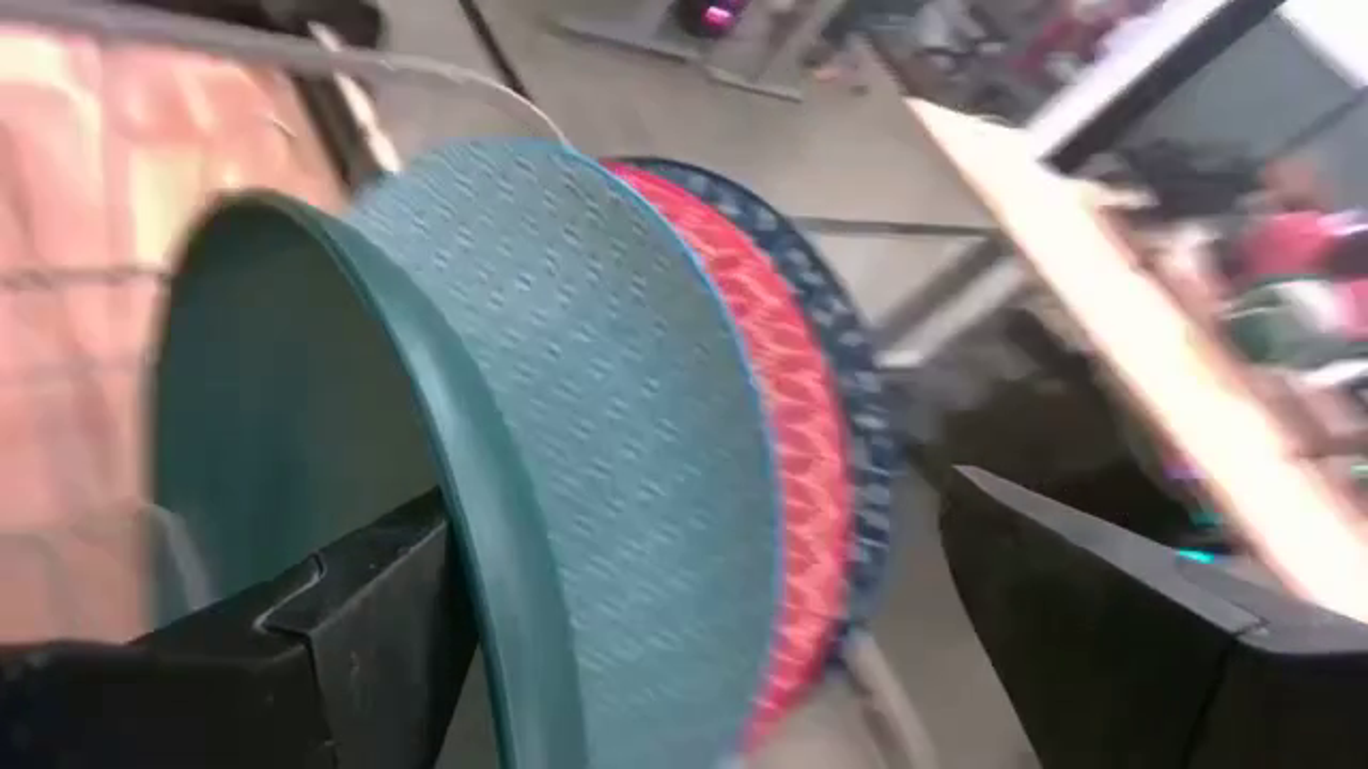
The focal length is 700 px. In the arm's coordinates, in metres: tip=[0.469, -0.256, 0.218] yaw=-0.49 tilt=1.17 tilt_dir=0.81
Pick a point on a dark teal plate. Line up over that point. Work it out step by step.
Dark teal plate: pixel (281, 428)
Spot straight below the gripper: below the image
Gap right in the image ≈ -0.070 m
Gap up in the image ≈ 0.044 m
Image right, in the arm's axes = (cos(yaw), sin(yaw)) = (cos(-0.49), sin(-0.49)) = (0.882, -0.471)
Image up, in the arm's axes = (-sin(yaw), cos(yaw)) = (0.471, 0.882)
Move = gap right * image right + gap up * image up = -0.070 * (0.882, -0.471) + 0.044 * (0.471, 0.882) = (-0.041, 0.072) m
New position = tip + move = (0.469, -0.256) + (-0.041, 0.072) = (0.428, -0.184) m
Length of the move = sqrt((-0.041)^2 + 0.072^2) = 0.083 m
Lined up before the move (within 0.02 m)? 0.083 >= 0.02, so no
